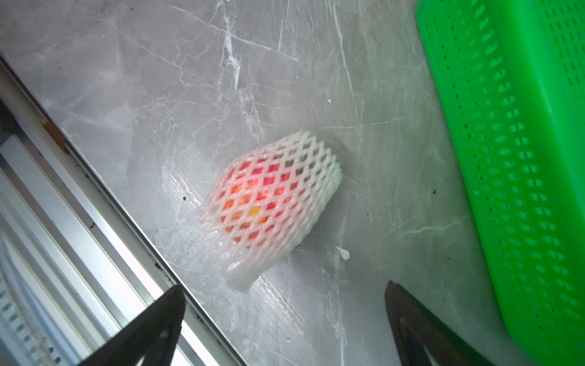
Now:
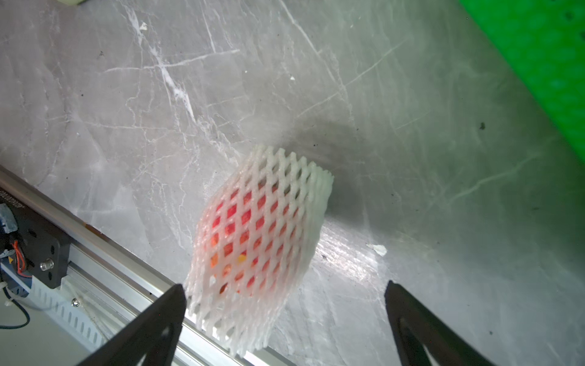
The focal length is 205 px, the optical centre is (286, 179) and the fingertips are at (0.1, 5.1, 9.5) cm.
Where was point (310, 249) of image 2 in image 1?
[303, 232]
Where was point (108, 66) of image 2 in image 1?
[175, 3]
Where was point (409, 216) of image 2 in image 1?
[373, 235]
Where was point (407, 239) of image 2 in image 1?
[366, 252]
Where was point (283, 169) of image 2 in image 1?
[320, 156]
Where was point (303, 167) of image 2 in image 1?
[332, 161]
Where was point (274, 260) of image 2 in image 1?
[278, 227]
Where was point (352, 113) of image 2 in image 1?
[360, 145]
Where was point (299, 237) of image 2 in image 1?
[301, 218]
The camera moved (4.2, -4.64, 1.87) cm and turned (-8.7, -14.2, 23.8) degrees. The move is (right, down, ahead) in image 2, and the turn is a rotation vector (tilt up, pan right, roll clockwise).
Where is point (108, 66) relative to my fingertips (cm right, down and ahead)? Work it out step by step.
In image 1: (175, 3)
Lens distortion: small, but non-square pixels can throw off triangulation
Estimated depth: about 18.9 cm
Right of the camera: about -16.5 cm
Down from the camera: about -9.7 cm
Offset = (right, down, depth) - fingertips = (-16.5, -9.7, 18.9) - (0.1, 5.1, 9.5) = (-16.6, -14.8, 9.4) cm
Would the fingertips close on that exact spot? no
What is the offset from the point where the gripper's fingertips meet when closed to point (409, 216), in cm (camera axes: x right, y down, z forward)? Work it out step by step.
In image 1: (373, 235)
Lens distortion: small
Corrected for the turn = (373, 235) rotated by (8.7, 14.2, -23.8) degrees = (450, 153)
Parallax in y = 153 - 216 = -63 px
Pixels from centre = 153 - 179 = -26 px
Depth = (focal length * move down - pixels from centre * move ahead) / parallax = (205 * (-4.64) - (-26) * 1.87) / (-63) = (-951.2 - (-48.62)) / (-63) = -902.58 / (-63) = 14.3 cm
Right of the camera: about 8.6 cm
Down from the camera: about 2.4 cm
Offset = (right, down, depth) - fingertips = (8.6, 2.4, 14.3) - (0.1, 5.1, 9.5) = (8.5, -2.7, 4.8) cm
Would the fingertips close on that exact spot? no
